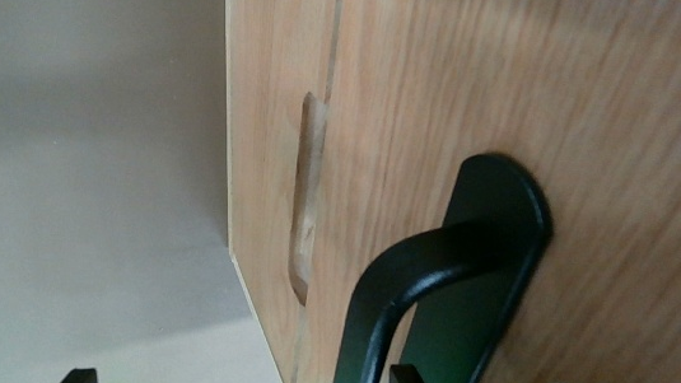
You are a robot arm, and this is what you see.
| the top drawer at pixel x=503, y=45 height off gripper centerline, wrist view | 93 millimetres up. |
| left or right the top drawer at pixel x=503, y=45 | Right. |
